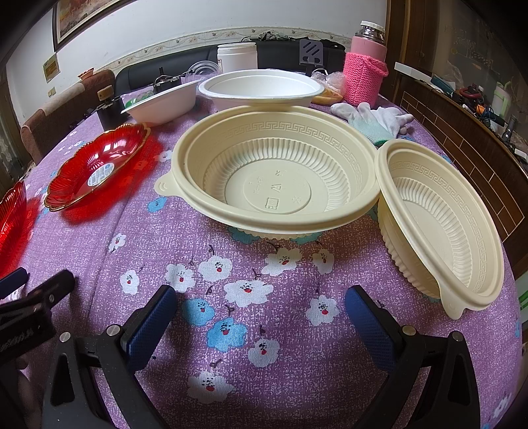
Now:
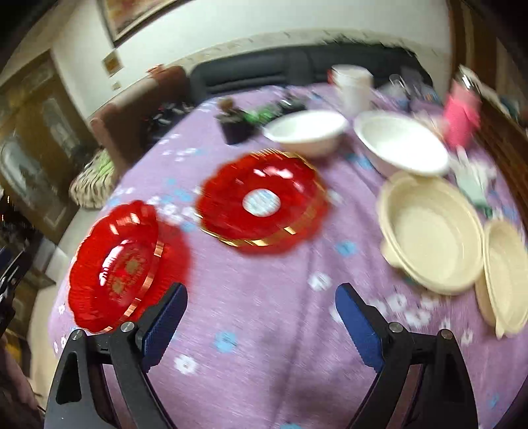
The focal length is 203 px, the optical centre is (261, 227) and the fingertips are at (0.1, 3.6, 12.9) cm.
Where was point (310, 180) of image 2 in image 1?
[141, 141]
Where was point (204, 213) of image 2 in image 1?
[53, 190]
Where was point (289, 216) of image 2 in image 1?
[109, 178]
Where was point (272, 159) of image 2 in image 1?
[119, 132]
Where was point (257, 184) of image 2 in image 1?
[105, 160]
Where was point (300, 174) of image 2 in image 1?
[136, 139]
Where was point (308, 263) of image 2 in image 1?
[113, 224]
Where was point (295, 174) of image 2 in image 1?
[134, 140]
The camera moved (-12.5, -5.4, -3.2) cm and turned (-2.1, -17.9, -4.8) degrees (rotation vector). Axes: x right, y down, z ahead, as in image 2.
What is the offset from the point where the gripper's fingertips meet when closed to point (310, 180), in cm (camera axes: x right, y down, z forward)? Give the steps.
Match in image 1: (141, 141)
Lens distortion: too large to triangulate
Depth ≈ 24.0 cm
Right of the camera ≈ 6.0 cm
Down from the camera ≈ -5.8 cm
From the fingertips = (right, down, depth) - fingertips = (6.0, -5.8, 24.0) - (0.1, 3.6, 12.9) = (5.9, -9.4, 11.1) cm
Between the fingers? no
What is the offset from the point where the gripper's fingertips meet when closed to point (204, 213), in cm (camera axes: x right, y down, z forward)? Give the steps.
Match in image 1: (53, 190)
Lens distortion: too large to triangulate
Depth ≈ 24.8 cm
Right of the camera ≈ -7.1 cm
Down from the camera ≈ -1.8 cm
From the fingertips = (right, down, depth) - fingertips = (-7.1, -1.8, 24.8) - (0.1, 3.6, 12.9) = (-7.2, -5.4, 11.9) cm
Between the fingers? no
